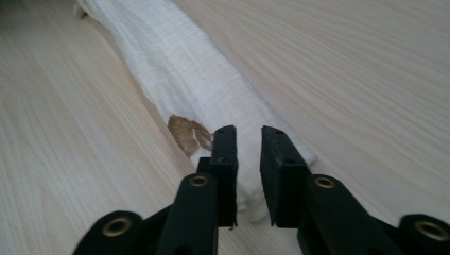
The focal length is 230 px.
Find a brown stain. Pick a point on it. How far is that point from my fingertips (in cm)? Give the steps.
Where the fingertips would meet: at (242, 140), depth ≈ 11.2 cm
Brown stain: at (192, 136), depth ≈ 16.2 cm
Forward = object depth − fingertip depth = 16.2 − 11.2 = 5.0 cm
Right of the fingertips ≈ -3.1 cm
Down from the fingertips ≈ 0.0 cm
Distance = √(forward² + right² + down²) = √(5.0² + (-3.1)² + 0.0²) = 5.9 cm
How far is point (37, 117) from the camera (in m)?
0.191
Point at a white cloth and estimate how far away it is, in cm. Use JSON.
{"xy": [195, 87], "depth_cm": 18.8}
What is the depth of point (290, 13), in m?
0.239
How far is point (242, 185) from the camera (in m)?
0.131
